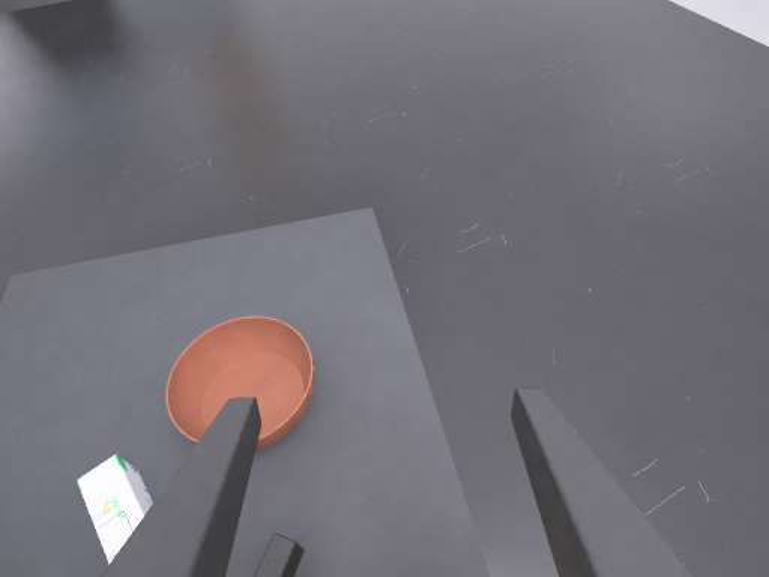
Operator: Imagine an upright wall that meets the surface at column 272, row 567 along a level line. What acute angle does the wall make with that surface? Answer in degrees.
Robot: 90
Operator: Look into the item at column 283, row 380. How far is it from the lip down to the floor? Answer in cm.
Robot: 3.2
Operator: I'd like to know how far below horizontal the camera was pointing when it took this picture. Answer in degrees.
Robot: 51
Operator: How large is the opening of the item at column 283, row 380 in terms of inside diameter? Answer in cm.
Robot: 9.6
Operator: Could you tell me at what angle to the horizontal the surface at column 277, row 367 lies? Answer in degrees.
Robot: 0
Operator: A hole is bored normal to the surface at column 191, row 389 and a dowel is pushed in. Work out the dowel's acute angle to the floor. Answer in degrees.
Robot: 26
